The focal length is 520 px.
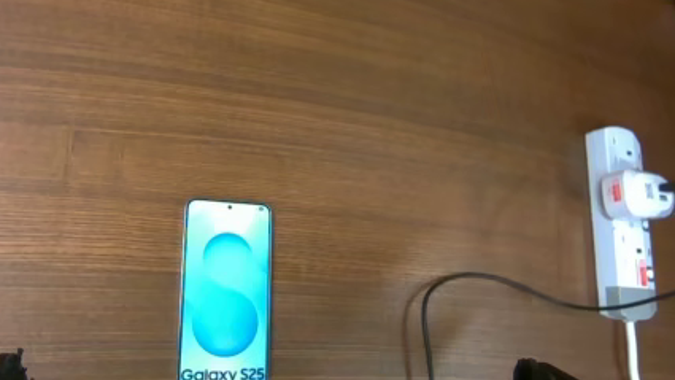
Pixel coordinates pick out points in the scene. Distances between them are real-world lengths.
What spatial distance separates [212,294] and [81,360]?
0.103 meters

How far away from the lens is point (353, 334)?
438 mm

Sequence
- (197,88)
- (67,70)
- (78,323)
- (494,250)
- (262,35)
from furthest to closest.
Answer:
(494,250) > (262,35) > (197,88) > (67,70) > (78,323)

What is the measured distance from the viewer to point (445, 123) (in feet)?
1.735

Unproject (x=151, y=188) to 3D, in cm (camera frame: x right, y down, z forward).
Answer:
(-14.5, -0.1, 38.8)

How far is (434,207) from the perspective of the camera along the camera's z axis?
1.646ft

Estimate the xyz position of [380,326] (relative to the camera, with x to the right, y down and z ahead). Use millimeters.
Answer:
(36, 119, 451)

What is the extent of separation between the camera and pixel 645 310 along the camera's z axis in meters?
0.565

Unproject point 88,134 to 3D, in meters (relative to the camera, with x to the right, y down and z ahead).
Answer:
(-0.191, -0.043, 0.375)

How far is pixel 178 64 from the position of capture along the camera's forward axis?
16.49 inches

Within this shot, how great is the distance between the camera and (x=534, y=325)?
0.525m

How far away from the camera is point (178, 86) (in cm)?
41.5

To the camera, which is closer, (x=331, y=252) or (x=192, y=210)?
(x=192, y=210)

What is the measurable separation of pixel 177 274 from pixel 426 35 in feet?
1.134

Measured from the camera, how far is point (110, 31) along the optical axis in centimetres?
39.9

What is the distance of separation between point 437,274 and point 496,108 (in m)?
0.193

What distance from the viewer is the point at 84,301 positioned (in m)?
0.351

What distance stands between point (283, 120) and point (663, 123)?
50.1cm

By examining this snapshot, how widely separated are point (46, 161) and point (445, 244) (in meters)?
0.352

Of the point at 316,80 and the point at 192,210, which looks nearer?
the point at 192,210

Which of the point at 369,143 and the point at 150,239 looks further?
the point at 369,143

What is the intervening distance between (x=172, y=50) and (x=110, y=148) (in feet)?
0.328

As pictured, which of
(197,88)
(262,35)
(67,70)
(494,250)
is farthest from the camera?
(494,250)
